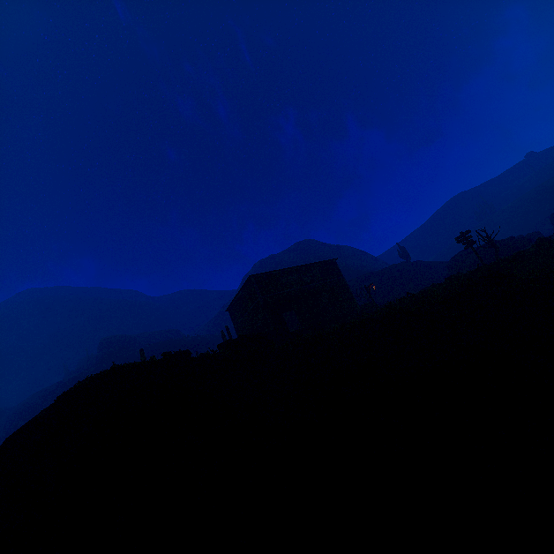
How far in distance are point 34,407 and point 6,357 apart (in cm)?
4196

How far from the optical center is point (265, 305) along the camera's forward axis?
23533 millimetres

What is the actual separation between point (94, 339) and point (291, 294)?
251 ft

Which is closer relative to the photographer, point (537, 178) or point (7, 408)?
point (7, 408)

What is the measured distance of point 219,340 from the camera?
55148 mm

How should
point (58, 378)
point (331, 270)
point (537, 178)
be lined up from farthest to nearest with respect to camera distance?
point (537, 178) → point (58, 378) → point (331, 270)

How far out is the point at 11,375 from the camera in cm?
6963

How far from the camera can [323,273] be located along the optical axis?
1120 inches

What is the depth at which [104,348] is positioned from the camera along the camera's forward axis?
5609 centimetres

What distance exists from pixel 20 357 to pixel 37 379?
12871mm

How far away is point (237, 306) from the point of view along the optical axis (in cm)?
2870

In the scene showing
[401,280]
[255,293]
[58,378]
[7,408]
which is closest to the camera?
[255,293]

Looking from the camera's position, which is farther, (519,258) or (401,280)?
(401,280)

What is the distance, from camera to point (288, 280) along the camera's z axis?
2634 cm

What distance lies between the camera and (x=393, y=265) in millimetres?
46254

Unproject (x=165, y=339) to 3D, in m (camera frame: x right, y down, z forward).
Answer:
(-25.37, 14.15, 64.18)

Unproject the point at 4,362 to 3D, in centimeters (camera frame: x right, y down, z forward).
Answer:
(-7077, 2214, 7333)

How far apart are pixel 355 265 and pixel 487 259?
92.3ft

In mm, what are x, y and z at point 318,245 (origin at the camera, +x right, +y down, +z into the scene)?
(11461, -8728, 78675)

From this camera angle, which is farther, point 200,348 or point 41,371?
point 41,371

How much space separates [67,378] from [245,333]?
1671 inches

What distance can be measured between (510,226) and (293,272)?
57763 millimetres

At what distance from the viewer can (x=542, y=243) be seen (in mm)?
20038
